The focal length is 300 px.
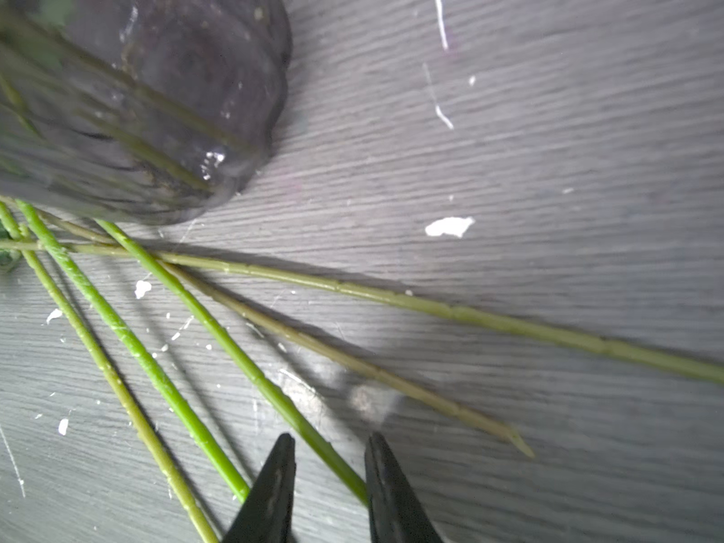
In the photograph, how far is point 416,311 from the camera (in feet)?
0.32

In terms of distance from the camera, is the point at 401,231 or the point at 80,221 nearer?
the point at 401,231

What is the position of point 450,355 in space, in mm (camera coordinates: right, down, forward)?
(27, 24, 96)

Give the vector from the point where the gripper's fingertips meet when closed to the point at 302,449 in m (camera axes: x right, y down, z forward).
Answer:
(-0.013, 0.012, 0.020)

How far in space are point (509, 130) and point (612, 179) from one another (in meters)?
0.03

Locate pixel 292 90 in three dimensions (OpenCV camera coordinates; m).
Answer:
(-0.025, -0.060, 0.107)

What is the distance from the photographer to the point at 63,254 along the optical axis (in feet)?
0.44

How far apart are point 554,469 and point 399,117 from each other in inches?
4.18

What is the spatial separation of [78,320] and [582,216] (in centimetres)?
21.6

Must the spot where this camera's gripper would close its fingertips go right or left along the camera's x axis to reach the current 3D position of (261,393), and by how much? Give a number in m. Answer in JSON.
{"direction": "left", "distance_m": 0.030}

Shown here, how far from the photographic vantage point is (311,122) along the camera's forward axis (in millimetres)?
105

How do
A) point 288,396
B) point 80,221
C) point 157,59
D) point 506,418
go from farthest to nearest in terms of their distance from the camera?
point 80,221 → point 288,396 → point 506,418 → point 157,59

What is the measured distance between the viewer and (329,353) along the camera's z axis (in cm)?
10.5

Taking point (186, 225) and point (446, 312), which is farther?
point (186, 225)

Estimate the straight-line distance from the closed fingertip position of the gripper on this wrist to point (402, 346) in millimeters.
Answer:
37

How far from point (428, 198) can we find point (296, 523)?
0.12 meters

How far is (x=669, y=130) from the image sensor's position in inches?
3.13

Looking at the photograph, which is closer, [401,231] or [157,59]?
[157,59]

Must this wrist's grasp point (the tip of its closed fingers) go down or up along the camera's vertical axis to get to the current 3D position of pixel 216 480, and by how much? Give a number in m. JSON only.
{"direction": "down", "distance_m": 0.034}

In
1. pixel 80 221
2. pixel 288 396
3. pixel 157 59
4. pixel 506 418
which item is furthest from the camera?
pixel 80 221

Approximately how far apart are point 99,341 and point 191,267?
0.245ft

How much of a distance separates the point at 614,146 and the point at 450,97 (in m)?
0.04

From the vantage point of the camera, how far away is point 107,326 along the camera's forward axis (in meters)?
0.14

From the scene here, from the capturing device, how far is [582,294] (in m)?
0.09

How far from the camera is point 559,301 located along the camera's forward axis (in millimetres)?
87

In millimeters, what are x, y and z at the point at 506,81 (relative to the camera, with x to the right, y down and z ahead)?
(39, -49, 88)

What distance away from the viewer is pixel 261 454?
0.389ft
